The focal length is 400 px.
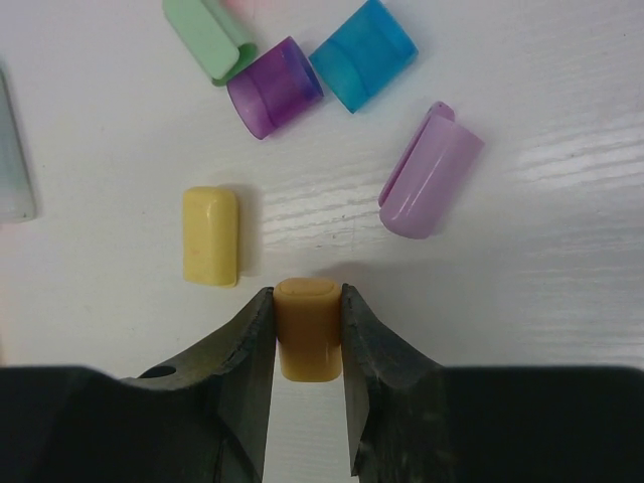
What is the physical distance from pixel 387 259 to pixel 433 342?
0.121 ft

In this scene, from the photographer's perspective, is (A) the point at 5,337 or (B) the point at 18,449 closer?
(B) the point at 18,449

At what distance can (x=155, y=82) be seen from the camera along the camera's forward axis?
0.594 feet

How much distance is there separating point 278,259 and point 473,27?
114 mm

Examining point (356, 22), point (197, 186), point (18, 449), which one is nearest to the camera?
point (18, 449)

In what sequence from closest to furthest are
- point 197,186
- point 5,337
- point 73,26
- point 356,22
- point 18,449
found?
point 18,449 → point 356,22 → point 197,186 → point 73,26 → point 5,337

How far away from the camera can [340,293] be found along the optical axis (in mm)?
133

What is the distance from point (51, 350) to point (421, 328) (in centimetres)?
21.2

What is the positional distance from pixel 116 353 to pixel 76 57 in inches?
6.00

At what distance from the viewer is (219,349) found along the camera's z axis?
0.088 meters

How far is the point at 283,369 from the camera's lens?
0.465 feet

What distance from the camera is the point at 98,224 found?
204mm

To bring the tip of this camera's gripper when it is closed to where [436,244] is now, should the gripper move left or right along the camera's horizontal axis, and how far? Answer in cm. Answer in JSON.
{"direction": "right", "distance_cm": 4.7}

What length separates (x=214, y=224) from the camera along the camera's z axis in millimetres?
162

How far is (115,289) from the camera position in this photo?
20.6 centimetres

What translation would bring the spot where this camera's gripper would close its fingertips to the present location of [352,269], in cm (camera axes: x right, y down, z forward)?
(1.7, -0.9, 1.2)

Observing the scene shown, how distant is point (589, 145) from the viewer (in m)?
0.129

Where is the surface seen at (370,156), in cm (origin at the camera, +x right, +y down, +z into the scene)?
(1.8, -3.4, 15.3)

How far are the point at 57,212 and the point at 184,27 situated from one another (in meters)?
0.126

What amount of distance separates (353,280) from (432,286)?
0.031 meters

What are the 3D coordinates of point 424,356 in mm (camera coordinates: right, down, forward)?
(21, 23, 83)

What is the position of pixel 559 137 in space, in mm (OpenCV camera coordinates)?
(79, -36, 131)

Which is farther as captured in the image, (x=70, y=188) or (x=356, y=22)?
(x=70, y=188)

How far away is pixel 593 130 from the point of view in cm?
12.8

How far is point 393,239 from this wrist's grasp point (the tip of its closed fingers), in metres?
0.039

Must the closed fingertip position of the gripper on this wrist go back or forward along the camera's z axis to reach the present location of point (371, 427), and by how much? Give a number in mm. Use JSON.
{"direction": "back", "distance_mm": 98}

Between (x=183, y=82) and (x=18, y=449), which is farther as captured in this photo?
(x=183, y=82)
